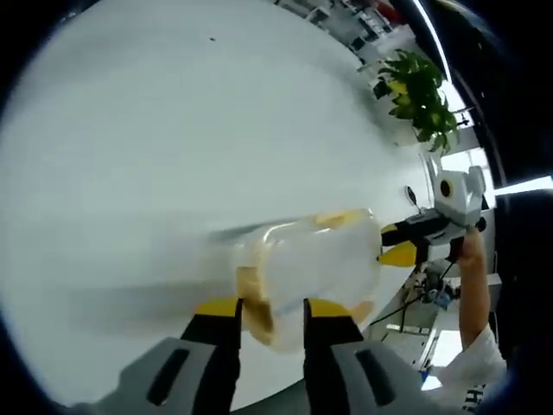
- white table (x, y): [173, 130]
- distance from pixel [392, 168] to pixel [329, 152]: 0.353 metres
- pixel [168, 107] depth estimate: 0.157 metres
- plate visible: no
